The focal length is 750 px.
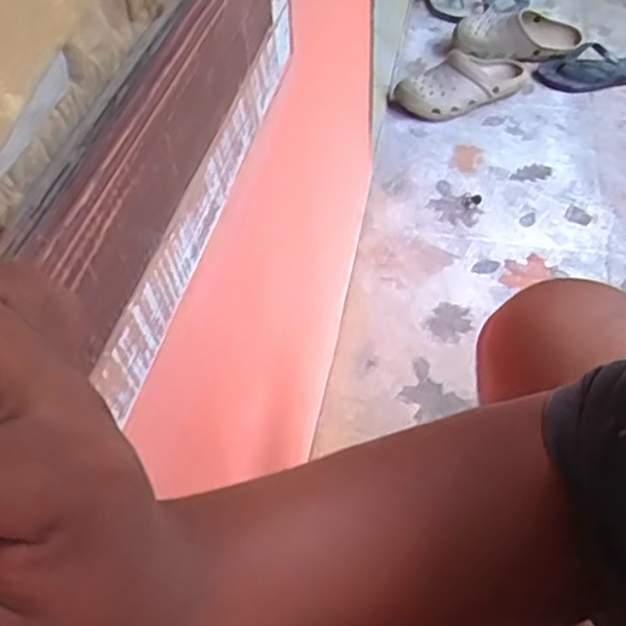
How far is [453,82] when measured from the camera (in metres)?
1.438

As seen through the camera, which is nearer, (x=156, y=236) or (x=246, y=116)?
(x=156, y=236)

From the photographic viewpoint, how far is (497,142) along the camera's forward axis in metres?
1.381

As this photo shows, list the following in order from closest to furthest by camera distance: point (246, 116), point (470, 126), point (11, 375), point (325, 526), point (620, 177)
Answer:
point (11, 375) → point (325, 526) → point (246, 116) → point (620, 177) → point (470, 126)

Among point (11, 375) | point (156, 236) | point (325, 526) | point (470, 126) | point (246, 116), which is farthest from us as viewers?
point (470, 126)

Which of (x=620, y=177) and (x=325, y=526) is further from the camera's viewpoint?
(x=620, y=177)

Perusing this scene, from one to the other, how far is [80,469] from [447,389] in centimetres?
87.8

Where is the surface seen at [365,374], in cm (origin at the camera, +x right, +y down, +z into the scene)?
(7.4, 8.7, 107.2)

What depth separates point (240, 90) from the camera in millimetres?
484

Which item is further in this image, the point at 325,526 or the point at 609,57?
the point at 609,57

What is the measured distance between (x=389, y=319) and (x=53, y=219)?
87.5 cm

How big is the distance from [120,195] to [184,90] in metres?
0.086

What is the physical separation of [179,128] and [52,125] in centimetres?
7.7

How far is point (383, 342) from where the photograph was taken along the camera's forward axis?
111.5 cm

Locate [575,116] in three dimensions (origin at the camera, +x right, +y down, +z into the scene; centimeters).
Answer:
(50.3, -37.5, 140.4)

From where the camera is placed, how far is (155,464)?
1.093 m

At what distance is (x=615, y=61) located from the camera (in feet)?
4.726

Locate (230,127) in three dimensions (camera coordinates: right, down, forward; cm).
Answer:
(-5.3, -11.9, 47.7)

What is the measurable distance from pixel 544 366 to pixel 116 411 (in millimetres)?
277

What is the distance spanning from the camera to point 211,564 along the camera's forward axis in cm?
27.3

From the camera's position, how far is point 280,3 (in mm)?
546

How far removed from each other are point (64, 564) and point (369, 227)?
1109mm

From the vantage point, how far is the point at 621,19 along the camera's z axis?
1566mm
